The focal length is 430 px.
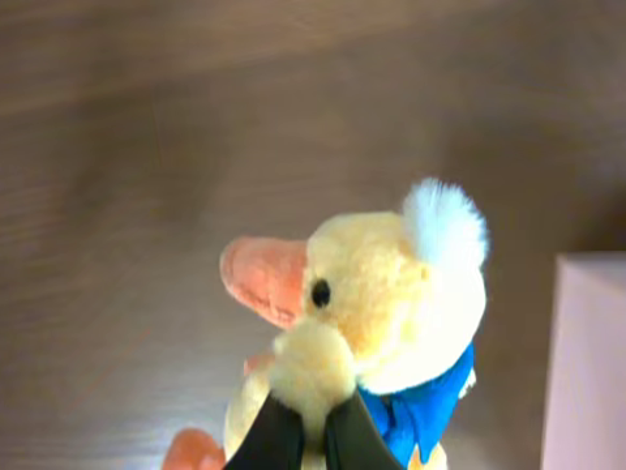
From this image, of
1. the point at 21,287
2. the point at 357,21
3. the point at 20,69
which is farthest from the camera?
the point at 21,287

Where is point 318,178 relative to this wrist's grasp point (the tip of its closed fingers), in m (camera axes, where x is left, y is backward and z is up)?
(-0.004, -0.183, 0.071)

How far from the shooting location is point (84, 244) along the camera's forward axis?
12.07 inches

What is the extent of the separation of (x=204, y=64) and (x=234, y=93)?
0.087 ft

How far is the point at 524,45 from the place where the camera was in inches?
9.86

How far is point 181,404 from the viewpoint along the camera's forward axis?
1.048 feet

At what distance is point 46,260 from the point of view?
1.025ft

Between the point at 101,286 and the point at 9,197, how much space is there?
0.300 ft

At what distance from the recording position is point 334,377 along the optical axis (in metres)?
0.075

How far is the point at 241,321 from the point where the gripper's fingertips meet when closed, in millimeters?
215

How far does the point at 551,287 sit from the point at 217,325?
0.750ft

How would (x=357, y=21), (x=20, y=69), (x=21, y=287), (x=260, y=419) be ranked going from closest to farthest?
(x=260, y=419) → (x=357, y=21) → (x=20, y=69) → (x=21, y=287)

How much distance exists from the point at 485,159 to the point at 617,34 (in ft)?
0.332

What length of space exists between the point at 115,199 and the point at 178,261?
0.062 m

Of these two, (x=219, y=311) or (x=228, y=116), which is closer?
(x=228, y=116)

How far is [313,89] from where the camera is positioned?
0.883 feet

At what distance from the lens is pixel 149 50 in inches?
10.90

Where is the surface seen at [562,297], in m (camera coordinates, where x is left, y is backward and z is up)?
(-0.161, -0.269, -0.040)

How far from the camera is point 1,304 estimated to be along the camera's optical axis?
32.3 centimetres

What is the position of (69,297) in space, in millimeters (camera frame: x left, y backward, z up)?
(181, -315, -46)

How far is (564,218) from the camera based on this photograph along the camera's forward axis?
264 mm

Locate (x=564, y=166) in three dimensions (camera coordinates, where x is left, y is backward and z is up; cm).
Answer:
(-15.6, -25.9, 4.3)

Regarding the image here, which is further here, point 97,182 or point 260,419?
point 97,182

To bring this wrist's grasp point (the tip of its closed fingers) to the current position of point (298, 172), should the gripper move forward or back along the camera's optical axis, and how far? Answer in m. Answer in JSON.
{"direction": "forward", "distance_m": 0.184}

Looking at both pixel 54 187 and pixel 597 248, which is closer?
pixel 597 248

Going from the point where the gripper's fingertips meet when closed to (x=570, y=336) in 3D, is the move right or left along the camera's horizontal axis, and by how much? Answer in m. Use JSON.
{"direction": "right", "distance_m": 0.158}

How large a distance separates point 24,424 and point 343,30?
0.384m
